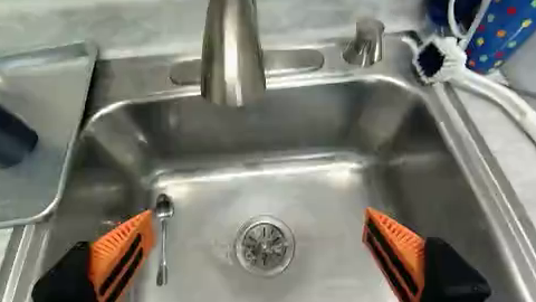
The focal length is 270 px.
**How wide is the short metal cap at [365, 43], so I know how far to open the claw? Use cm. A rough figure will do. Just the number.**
5

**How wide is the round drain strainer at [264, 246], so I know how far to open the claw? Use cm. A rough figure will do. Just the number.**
11

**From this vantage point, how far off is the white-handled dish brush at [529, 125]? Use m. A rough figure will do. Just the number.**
0.36

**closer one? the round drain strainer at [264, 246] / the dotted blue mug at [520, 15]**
dotted blue mug

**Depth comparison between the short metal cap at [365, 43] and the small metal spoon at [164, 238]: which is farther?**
small metal spoon

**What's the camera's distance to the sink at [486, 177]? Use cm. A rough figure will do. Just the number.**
34

